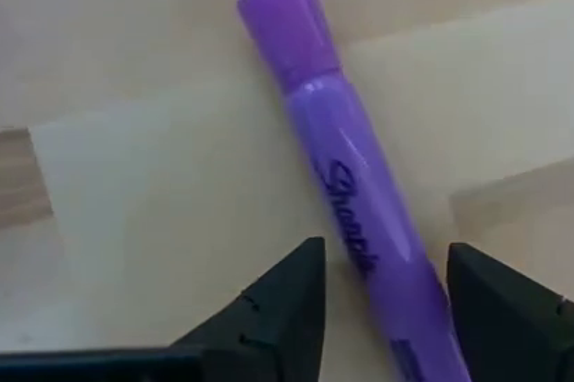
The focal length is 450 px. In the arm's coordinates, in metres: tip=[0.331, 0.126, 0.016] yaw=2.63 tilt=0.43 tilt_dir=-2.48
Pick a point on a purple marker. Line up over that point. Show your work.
Purple marker: pixel (345, 225)
Going straight down, the gripper lands at: (393, 260)
Gap right in the picture: about -0.013 m
Gap up in the picture: about 0.009 m
Picture right, in the arm's axes = (cos(yaw), sin(yaw)) = (cos(2.63), sin(2.63)) = (-0.872, 0.490)
Picture up, in the arm's axes = (-sin(yaw), cos(yaw)) = (-0.490, -0.872)
Move = gap right * picture right + gap up * picture up = -0.013 * (-0.872, 0.490) + 0.009 * (-0.490, -0.872) = (0.007, -0.014) m
Target = tip + move = (0.331, 0.126) + (0.007, -0.014) = (0.338, 0.112) m
Distance to move = sqrt(0.007^2 + (-0.014)^2) = 0.016 m
Already lined up (within 0.02 m)? 0.016 < 0.02, so yes
